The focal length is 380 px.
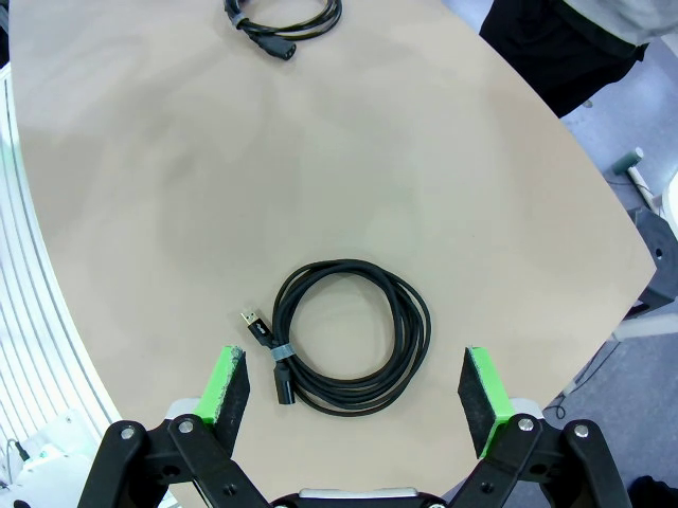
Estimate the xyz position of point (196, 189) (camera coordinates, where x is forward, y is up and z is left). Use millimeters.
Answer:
(363, 73, 144)

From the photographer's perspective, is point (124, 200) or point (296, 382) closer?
point (296, 382)

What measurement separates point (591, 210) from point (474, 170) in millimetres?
158

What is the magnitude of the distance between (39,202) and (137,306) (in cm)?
19.9

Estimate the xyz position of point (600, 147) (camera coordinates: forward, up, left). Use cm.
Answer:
(140.8, 52.5, -118.8)

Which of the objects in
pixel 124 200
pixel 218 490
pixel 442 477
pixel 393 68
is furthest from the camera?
pixel 393 68

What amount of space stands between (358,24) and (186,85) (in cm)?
22.5

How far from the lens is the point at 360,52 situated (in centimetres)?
41.0

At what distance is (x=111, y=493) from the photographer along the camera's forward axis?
0.206 ft

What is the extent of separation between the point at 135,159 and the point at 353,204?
24.4 cm

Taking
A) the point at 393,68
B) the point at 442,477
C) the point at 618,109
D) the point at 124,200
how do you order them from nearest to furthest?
1. the point at 442,477
2. the point at 124,200
3. the point at 393,68
4. the point at 618,109

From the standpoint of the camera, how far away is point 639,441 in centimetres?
111.7

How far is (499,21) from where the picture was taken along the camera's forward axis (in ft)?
1.914

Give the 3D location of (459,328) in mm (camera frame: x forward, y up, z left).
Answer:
(344, -62, -112)

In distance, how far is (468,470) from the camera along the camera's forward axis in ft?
1.034

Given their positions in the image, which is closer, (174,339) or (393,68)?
(174,339)

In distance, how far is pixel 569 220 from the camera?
37.5 centimetres

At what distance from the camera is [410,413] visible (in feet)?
1.068

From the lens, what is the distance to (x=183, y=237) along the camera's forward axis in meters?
0.352

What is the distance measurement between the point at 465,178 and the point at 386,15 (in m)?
0.252

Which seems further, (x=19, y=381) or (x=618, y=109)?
(x=618, y=109)

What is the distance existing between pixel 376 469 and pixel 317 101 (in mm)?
376

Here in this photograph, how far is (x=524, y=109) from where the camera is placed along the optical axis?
1.325ft
